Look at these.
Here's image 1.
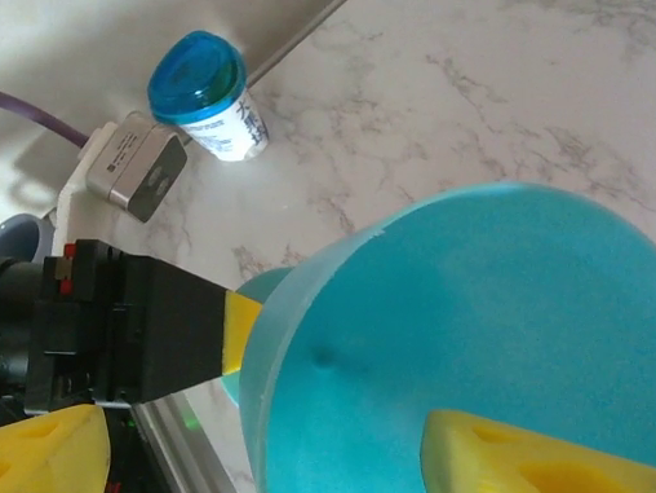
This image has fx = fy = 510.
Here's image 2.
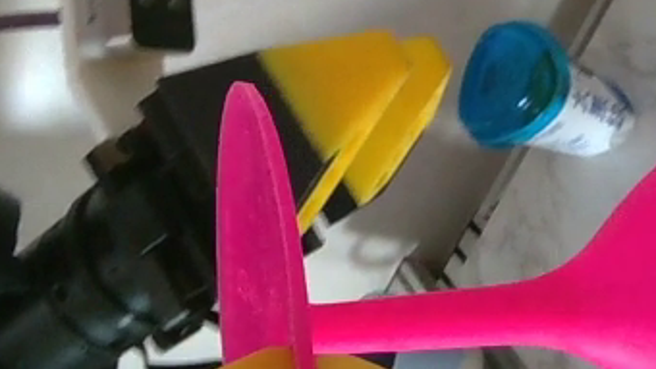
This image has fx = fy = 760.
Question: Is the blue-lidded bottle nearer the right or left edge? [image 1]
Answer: left

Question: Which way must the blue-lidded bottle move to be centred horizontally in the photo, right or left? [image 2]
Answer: left

